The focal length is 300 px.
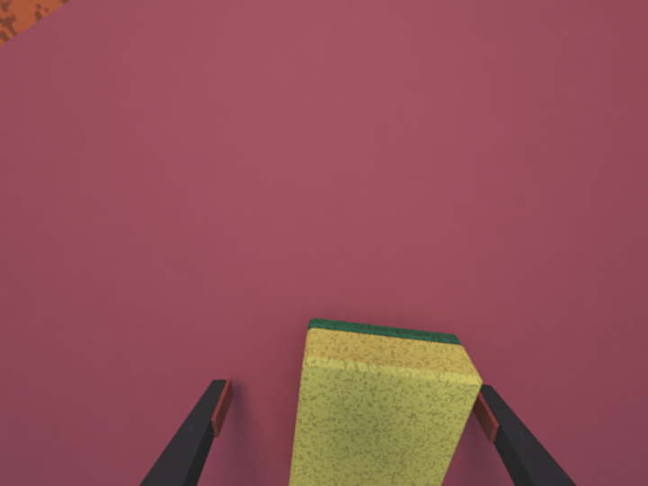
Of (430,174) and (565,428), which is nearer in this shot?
(430,174)

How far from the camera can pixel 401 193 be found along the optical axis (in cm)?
11.0

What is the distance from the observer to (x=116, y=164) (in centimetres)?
11.0

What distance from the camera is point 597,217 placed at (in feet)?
0.362

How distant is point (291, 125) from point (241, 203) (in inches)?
1.32

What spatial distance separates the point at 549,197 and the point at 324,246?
0.271 ft

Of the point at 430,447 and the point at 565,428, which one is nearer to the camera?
the point at 430,447

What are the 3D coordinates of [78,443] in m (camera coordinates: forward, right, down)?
(0.166, -0.134, 0.109)

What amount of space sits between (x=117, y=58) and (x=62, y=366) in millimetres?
142

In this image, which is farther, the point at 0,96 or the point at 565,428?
the point at 565,428

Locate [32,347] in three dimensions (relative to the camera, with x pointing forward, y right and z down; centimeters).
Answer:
(14.3, -13.7, 4.9)

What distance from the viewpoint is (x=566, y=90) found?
96 mm

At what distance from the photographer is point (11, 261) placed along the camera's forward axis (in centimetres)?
12.6

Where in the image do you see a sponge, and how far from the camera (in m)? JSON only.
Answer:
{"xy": [380, 405], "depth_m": 0.112}

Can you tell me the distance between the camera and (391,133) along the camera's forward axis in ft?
0.337

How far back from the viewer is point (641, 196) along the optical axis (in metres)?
0.107

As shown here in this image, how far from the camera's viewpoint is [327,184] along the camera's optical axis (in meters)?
0.110

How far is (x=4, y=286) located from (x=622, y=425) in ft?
0.950
